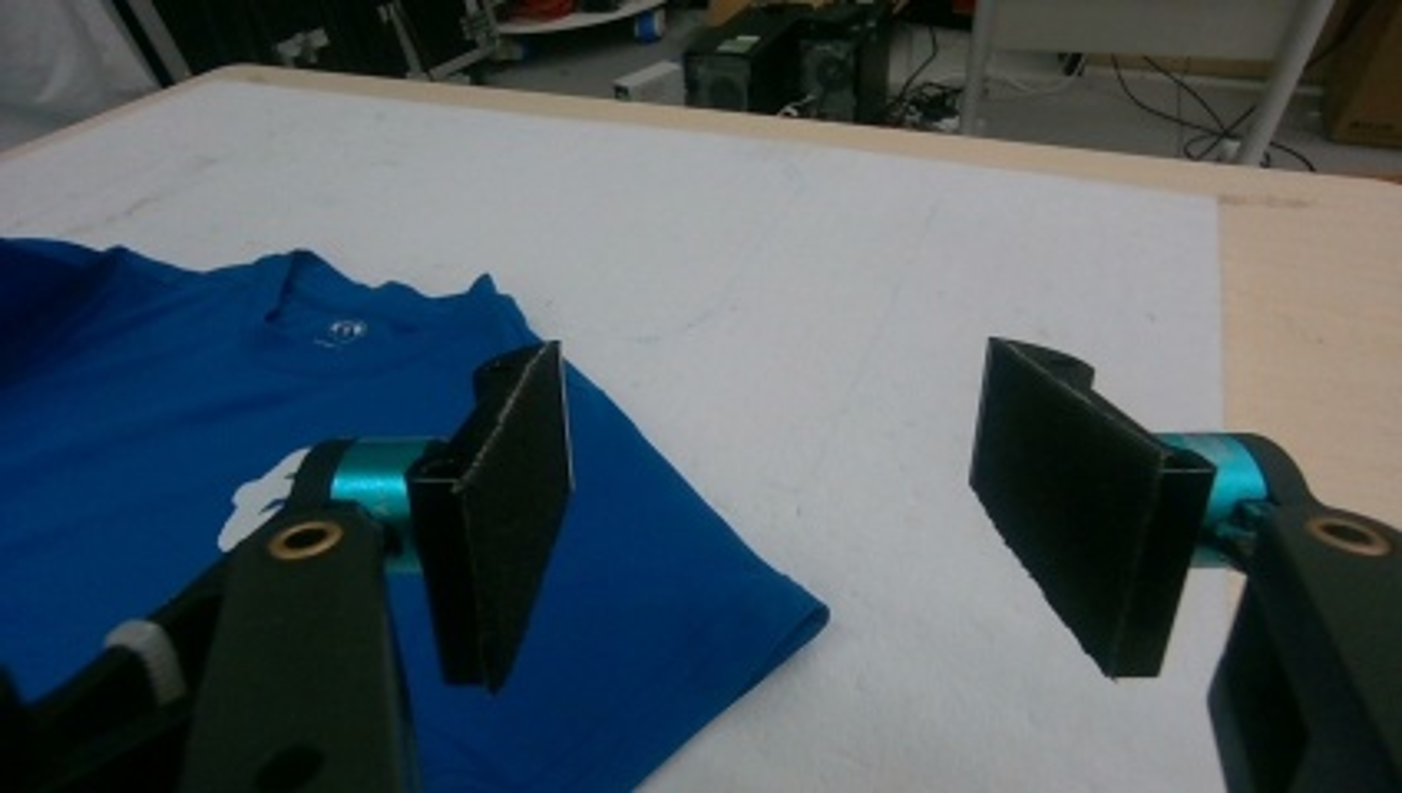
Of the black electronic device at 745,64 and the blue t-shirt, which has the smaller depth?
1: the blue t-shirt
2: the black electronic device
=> 1
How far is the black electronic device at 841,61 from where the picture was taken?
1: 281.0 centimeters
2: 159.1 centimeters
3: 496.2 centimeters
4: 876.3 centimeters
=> 2
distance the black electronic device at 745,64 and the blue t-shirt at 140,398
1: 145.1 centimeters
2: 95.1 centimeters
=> 1
